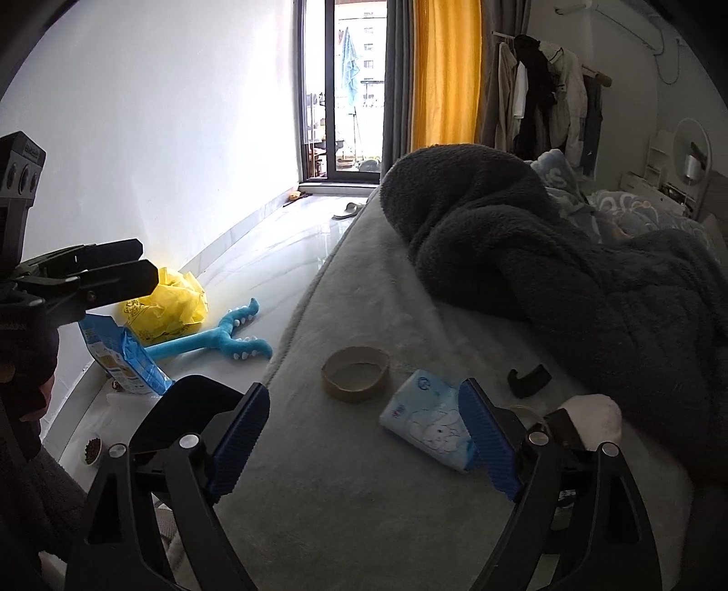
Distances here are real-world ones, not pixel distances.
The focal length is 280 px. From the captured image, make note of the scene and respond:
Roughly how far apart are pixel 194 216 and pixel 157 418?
42.25 inches

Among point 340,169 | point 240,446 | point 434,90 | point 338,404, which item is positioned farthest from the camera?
point 340,169

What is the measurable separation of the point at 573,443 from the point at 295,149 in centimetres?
240.1

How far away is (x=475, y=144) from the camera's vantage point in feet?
1.033

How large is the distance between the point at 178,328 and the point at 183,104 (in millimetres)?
978

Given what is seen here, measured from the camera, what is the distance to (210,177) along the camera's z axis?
1.148 m

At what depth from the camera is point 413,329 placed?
27.6 centimetres

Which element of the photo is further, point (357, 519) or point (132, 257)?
point (132, 257)

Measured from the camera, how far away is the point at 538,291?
0.224 meters

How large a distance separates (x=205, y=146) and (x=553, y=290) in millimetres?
1472

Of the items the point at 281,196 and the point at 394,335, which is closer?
the point at 394,335

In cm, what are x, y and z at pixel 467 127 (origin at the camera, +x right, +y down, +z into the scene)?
(68.2, -117.3, 146.0)

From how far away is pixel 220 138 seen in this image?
1.131 m

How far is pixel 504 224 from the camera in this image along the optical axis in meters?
0.231

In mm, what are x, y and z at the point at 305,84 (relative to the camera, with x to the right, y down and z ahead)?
(-456, -1781, 1681)

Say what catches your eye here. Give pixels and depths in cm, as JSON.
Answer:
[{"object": "dark blanket", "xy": [569, 273], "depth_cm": 21.7}, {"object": "bed", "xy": [346, 500], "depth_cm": 14.3}]

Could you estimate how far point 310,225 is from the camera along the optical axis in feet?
5.276

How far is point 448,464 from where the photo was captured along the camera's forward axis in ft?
0.513
